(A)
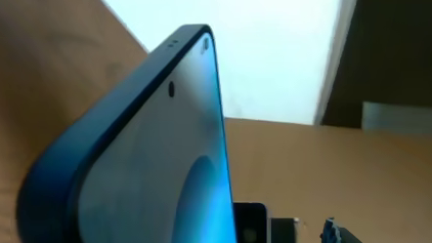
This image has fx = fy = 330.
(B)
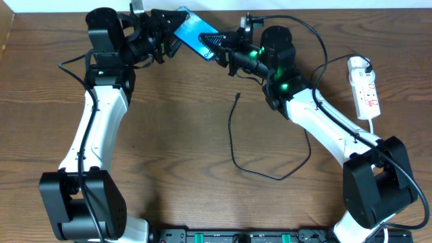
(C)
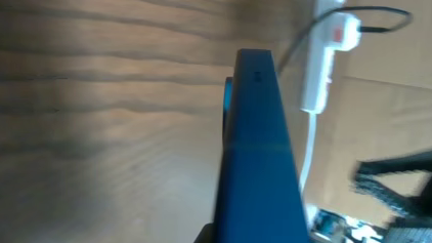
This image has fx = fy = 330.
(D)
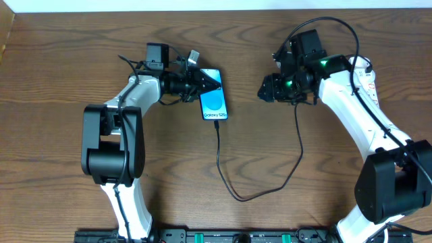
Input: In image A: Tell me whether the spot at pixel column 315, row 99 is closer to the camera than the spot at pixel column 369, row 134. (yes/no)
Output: Yes.
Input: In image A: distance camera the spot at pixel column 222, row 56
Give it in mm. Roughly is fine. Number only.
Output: 652
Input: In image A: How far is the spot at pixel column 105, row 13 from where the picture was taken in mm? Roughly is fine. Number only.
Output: 537
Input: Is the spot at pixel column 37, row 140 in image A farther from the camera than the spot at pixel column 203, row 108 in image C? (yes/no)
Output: Yes.
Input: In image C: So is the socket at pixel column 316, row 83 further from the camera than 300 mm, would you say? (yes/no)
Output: Yes.
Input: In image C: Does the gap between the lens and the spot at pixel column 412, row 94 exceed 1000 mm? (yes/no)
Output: No.
